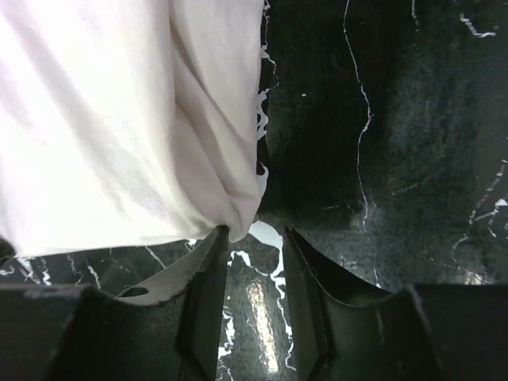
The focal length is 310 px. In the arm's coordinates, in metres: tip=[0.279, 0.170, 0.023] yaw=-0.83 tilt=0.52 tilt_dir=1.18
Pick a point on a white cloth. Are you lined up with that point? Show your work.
White cloth: at (128, 95)
Spot straight below the gripper: (259, 222)
Gap right in the image ≈ -0.052 m
Gap up in the image ≈ 0.064 m
Image right, in the arm's axes = (cos(yaw), sin(yaw)) = (cos(-0.83), sin(-0.83)) = (0.675, -0.738)
Image up, in the arm's axes = (-sin(yaw), cos(yaw)) = (0.738, 0.675)
Move = gap right × image right + gap up × image up = -0.052 × (0.675, -0.738) + 0.064 × (0.738, 0.675) = (0.012, 0.082) m
Target = tip + move = (0.279, 0.170) + (0.012, 0.082) = (0.291, 0.252) m
Length of the move = √(0.012² + 0.082²) = 0.083 m
Lined up (within 0.02 m)? 0.083 ≥ 0.02, so no
